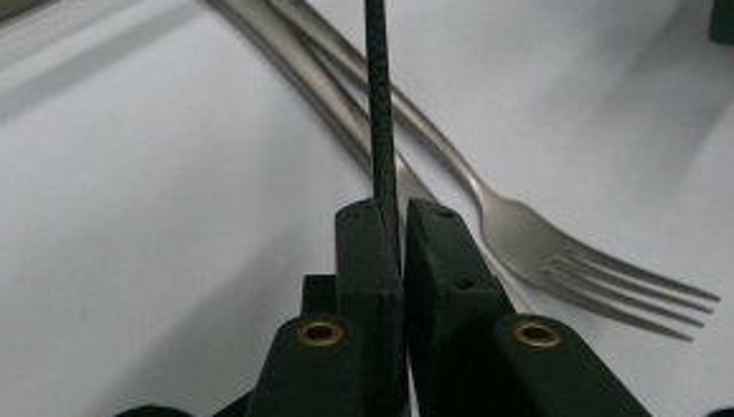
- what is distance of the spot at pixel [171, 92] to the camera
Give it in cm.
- 16.6 cm
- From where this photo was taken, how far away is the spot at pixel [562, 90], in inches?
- 8.3 in
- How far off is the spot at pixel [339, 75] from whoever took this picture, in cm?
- 18.5 cm
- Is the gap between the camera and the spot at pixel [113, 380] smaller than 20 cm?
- yes
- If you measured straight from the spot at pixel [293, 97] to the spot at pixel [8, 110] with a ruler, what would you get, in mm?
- 81 mm
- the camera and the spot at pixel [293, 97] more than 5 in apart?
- yes
